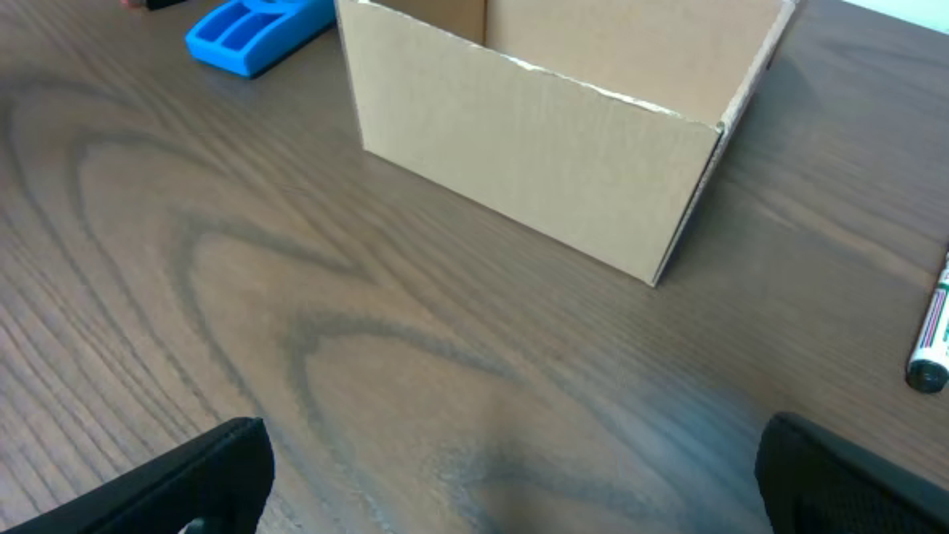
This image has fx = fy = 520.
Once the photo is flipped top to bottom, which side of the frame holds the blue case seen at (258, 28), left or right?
Left.
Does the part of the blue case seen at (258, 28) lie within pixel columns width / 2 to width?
No.
